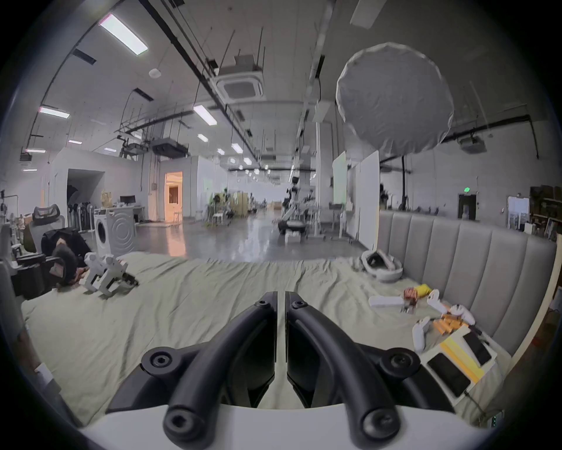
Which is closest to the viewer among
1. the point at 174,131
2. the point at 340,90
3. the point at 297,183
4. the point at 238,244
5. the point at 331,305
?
the point at 331,305

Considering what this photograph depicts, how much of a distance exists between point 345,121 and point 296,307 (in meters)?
1.289

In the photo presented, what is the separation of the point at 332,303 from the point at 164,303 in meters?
0.652

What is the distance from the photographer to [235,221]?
20.957 feet

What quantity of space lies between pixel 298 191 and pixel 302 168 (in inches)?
123.87

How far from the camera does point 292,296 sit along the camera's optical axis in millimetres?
96

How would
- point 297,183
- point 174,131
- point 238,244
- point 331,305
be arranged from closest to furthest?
point 331,305, point 238,244, point 297,183, point 174,131

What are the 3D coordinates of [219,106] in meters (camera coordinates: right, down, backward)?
(-1.677, -3.252, -3.603)

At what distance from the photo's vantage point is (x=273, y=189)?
7.016 m

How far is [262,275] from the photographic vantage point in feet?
2.760

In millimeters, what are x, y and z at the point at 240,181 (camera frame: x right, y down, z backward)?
(-1813, -1955, -7091)

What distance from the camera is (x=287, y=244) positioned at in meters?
3.452

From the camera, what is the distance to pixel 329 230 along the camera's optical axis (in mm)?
4732

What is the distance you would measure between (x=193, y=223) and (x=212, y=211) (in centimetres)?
90.8

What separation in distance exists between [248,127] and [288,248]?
6115 millimetres

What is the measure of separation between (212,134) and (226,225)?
4.246 meters

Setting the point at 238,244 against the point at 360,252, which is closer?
the point at 360,252

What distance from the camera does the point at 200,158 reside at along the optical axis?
6340 millimetres

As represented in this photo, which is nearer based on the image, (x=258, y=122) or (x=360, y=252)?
(x=360, y=252)

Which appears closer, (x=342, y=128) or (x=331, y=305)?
(x=331, y=305)

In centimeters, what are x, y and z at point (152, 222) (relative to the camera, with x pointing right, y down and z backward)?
(-536.5, -14.2, -563.4)

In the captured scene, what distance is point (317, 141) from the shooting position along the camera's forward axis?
18.433ft

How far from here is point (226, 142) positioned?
6.866m
